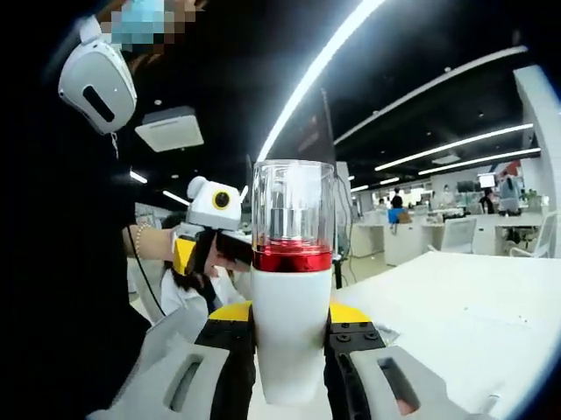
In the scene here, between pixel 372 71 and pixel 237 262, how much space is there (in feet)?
9.18

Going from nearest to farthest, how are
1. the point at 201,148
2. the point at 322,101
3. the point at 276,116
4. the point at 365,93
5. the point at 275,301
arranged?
the point at 275,301, the point at 322,101, the point at 365,93, the point at 276,116, the point at 201,148

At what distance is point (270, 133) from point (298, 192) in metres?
3.48

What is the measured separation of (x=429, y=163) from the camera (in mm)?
4579

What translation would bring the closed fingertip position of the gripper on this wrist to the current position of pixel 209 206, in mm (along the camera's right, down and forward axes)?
(-125, -71, 106)

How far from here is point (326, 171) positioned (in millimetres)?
80

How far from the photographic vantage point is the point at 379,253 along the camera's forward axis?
3820mm

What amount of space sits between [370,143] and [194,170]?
4587 mm

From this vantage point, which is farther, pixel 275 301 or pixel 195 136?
pixel 195 136

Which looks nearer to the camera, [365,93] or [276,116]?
[365,93]

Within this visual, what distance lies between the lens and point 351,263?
3.53 meters

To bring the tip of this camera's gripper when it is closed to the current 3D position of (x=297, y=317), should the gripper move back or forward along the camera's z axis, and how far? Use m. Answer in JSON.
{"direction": "back", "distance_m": 0.052}

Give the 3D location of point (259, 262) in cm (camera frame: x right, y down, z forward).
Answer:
(-1.5, 1.9, 7.9)

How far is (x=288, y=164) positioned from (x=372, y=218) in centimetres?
373.4

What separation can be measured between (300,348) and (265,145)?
12.980 ft

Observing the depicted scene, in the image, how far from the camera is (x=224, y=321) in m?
0.08

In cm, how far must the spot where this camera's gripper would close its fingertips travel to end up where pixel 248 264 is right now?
14.4

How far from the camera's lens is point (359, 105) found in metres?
2.59

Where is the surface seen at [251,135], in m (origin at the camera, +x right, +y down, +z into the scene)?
(-0.804, -1.633, 3.291)

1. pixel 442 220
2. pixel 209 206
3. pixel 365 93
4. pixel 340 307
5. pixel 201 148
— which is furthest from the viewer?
pixel 201 148

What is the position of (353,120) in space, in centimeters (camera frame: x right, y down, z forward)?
(119.2, -191.5, 309.2)

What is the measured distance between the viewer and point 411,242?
91.31 inches

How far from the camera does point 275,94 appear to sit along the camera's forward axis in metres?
2.24

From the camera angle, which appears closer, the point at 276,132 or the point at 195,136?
the point at 195,136

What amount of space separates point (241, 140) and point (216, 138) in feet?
1.67

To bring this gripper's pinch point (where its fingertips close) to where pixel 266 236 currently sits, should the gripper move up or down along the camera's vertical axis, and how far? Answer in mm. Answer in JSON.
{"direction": "up", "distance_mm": 48}

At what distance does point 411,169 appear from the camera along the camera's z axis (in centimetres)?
503.3
